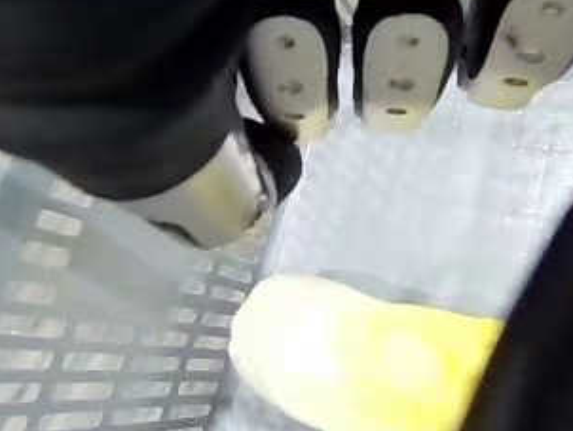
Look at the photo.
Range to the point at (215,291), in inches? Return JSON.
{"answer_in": 14.7}

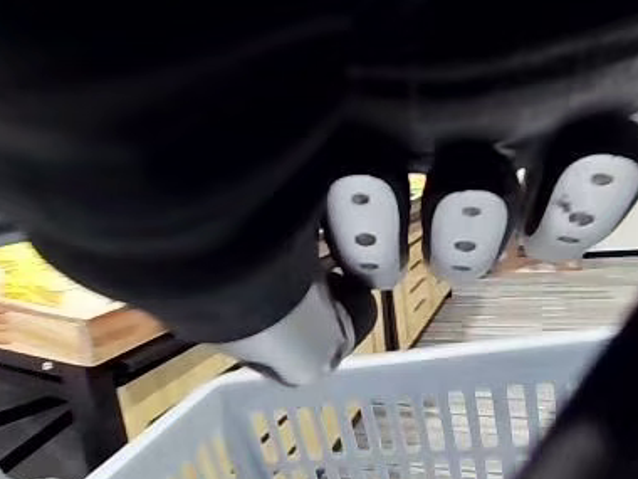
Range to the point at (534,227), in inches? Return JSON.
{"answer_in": 3.5}

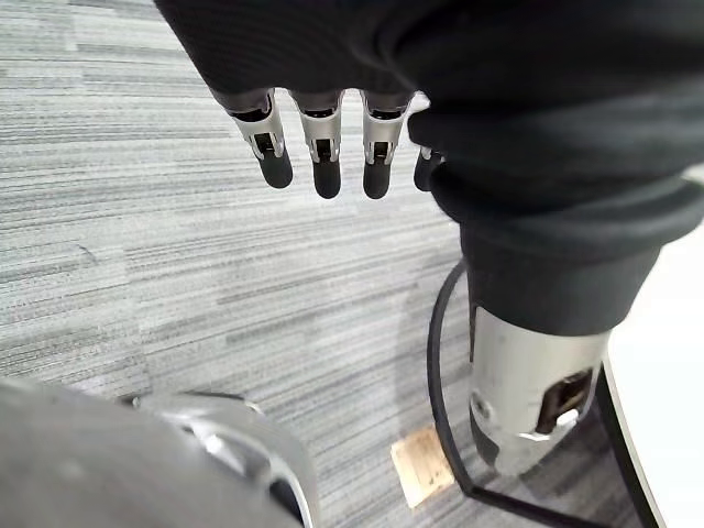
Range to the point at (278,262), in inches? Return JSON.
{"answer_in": 24.4}

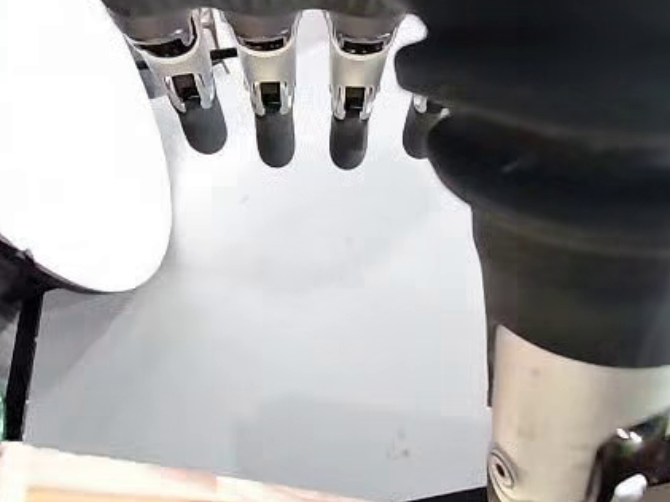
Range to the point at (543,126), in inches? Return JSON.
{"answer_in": 2.6}

